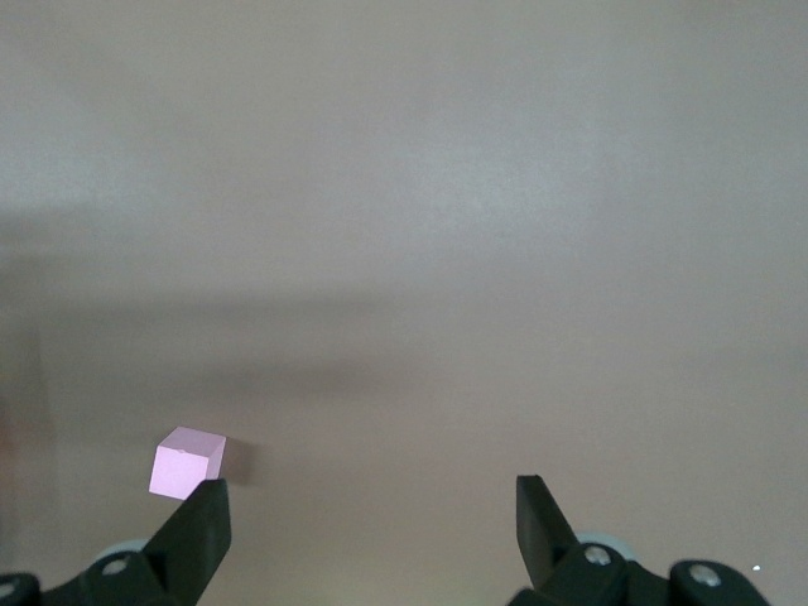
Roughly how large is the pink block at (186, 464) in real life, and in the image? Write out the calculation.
Physical size: about 8.1 cm
Opposite edges: (179, 497), (194, 430)
Size in the image = sqrt((194 - 179)^2 + (497 - 430)^2) = 69 px
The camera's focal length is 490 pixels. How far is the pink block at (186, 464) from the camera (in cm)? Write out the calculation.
Distance = focal length * physical size / size in the image = 490 * 8.1 / 69 = 57.5 cm
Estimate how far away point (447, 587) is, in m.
0.660
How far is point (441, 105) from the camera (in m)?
0.559
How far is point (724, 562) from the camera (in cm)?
65.1
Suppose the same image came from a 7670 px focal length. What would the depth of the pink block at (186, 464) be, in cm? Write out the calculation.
Distance = focal length * physical size / size in the image = 7670 * 8.1 / 69 = 900.4 cm
